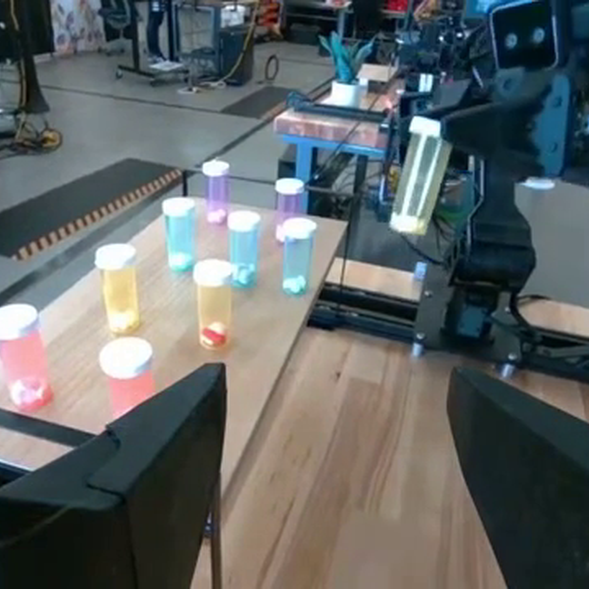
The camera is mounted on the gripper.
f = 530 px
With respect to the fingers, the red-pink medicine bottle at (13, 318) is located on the left.
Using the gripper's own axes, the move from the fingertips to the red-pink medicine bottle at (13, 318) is 0.172m to the left, 0.057m down and 0.180m forward.
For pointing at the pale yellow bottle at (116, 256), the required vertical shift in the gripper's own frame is down.
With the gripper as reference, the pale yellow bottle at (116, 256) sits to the left.
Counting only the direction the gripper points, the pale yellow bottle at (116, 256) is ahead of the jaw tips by 0.269m.
